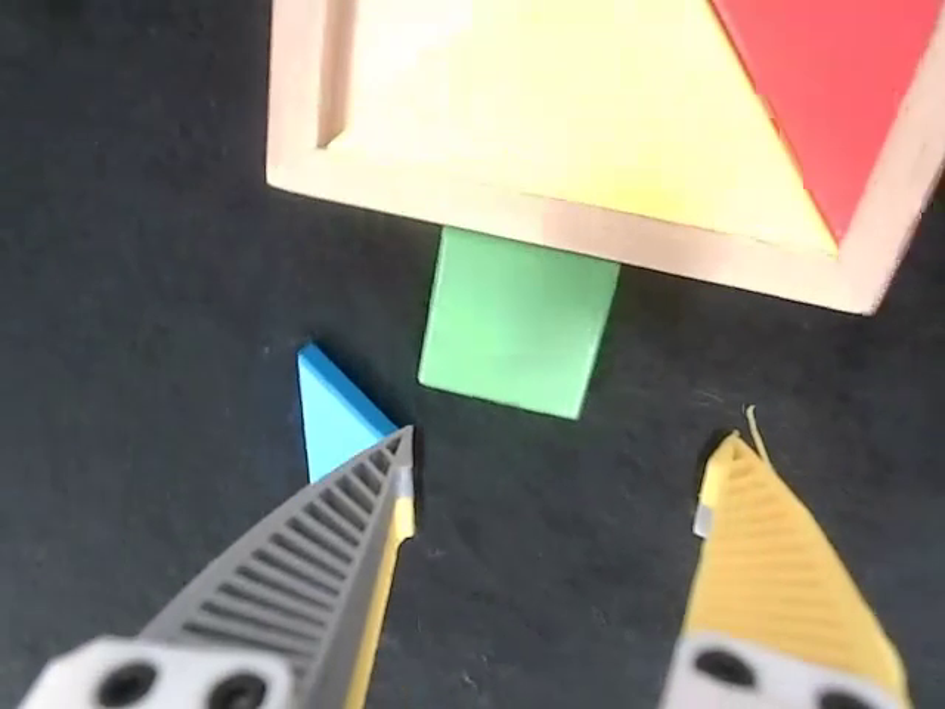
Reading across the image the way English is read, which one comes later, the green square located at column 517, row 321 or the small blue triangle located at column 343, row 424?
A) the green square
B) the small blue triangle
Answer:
A) the green square
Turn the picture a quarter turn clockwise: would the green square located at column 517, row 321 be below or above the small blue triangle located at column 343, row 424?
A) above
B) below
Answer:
B) below
